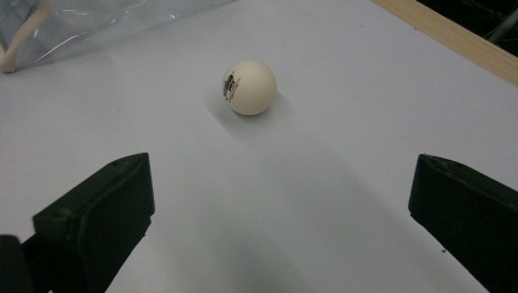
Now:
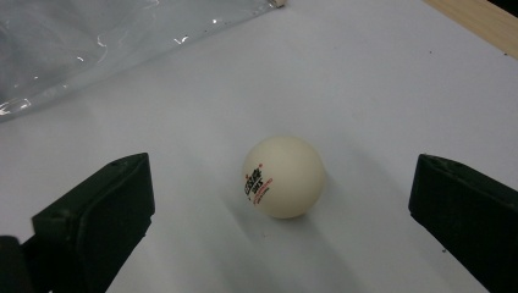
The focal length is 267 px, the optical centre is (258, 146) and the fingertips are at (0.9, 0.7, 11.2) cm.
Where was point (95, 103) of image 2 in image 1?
[114, 52]
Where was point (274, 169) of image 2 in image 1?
[242, 73]
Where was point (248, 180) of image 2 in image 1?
[225, 83]
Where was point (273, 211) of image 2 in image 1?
[242, 104]
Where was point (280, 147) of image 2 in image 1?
[246, 62]
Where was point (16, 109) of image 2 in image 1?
[56, 56]
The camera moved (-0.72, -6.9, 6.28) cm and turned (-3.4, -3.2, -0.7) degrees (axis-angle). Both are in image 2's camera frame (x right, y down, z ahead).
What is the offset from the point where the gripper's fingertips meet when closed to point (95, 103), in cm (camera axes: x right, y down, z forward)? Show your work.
In image 1: (114, 52)
Lens distortion: small
Corrected for the turn = (114, 52) rotated by (3.4, 3.2, 0.7) degrees = (131, 35)
Shift in y = 35 - 103 = -68 px
Pixels from centre = 35 - 146 = -111 px
Depth = (focal length * move down - pixels from centre * move ahead) / shift = (267 * (-6.9) - (-111) * 6.28) / (-68) = (-1842.3 - (-697.08)) / (-68) = -1145.22 / (-68) = 16.8 cm
Right of the camera = (x - centre x) * depth / focal length = (95 - 258) * 16.8 / 267 = -10.3 cm
Down from the camera = (y - centre y) * depth / focal length = (103 - 146) * 16.8 / 267 = -2.7 cm
Offset = (right, down, depth) - fingertips = (-10.3, -2.7, 16.8) - (0.9, 0.7, 11.2) = (-11.2, -3.4, 5.6) cm
Between the fingers? no
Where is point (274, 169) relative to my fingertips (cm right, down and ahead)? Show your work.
In image 1: (242, 73)
Lens distortion: small
Corrected for the turn = (242, 73) rotated by (3.4, 3.2, 0.7) degrees = (258, 56)
Shift in y = 56 - 169 = -113 px
Pixels from centre = 56 - 146 = -90 px
Depth = (focal length * move down - pixels from centre * move ahead) / shift = (267 * (-6.9) - (-90) * 6.28) / (-113) = (-1842.3 - (-565.2)) / (-113) = -1277.1 / (-113) = 11.3 cm
Right of the camera = (x - centre x) * depth / focal length = (274 - 258) * 11.3 / 267 = 0.7 cm
Down from the camera = (y - centre y) * depth / focal length = (169 - 146) * 11.3 / 267 = 1.0 cm
Offset = (right, down, depth) - fingertips = (0.7, 1.0, 11.3) - (0.9, 0.7, 11.2) = (-0.2, 0.3, 0.1) cm
Between the fingers? yes
